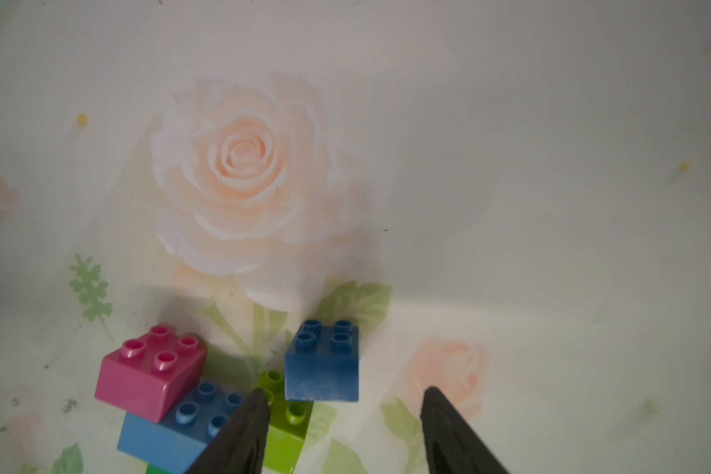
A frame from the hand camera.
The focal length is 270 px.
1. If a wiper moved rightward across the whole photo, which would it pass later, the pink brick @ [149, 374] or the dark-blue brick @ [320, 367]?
the dark-blue brick
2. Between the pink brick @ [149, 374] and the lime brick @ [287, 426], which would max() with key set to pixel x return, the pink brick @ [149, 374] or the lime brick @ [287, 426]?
the lime brick
